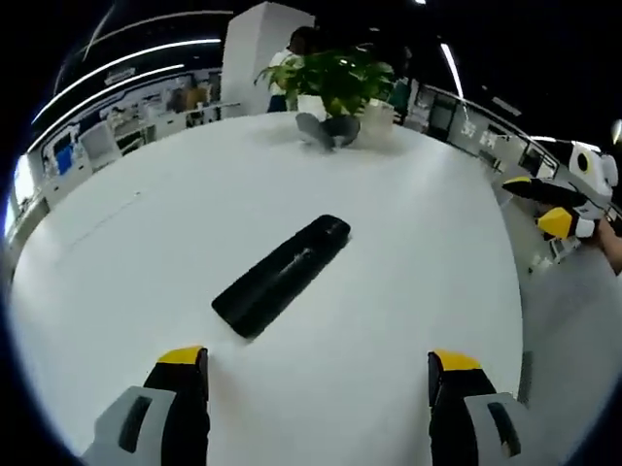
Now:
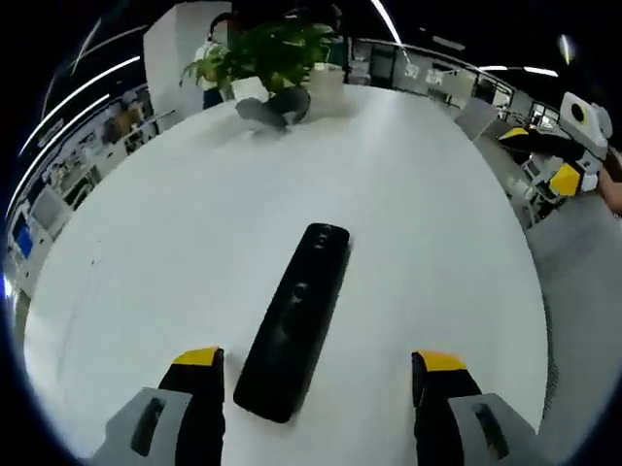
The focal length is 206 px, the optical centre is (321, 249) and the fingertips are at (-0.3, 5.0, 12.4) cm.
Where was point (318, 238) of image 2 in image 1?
[331, 226]
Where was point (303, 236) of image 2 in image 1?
[315, 221]
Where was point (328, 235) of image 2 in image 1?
[336, 226]
